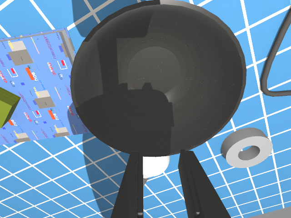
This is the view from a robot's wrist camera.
[request] In terms of depth, which comes first from the camera: the bowl at (x=158, y=78) or the spot at (x=242, y=63)?
[reply] The spot at (x=242, y=63).
[request] In terms of depth, which comes first from the camera: the spot at (x=149, y=205) or the block at (x=7, y=105)?
[reply] The block at (x=7, y=105).
[request] In terms of depth, which comes first from the camera: the book at (x=39, y=86) or the spot at (x=262, y=158)?
[reply] The book at (x=39, y=86).
[request] In terms of depth, which comes first from the camera: the spot at (x=199, y=20) or the spot at (x=181, y=39)?
[reply] The spot at (x=199, y=20).
[request] In terms of depth, which comes first from the camera: the spot at (x=128, y=126) or the spot at (x=66, y=191)?
[reply] The spot at (x=128, y=126).
[request] How far are the block at (x=7, y=105) and the book at (x=39, y=86) from each other?
[reply] Roughly 36mm.
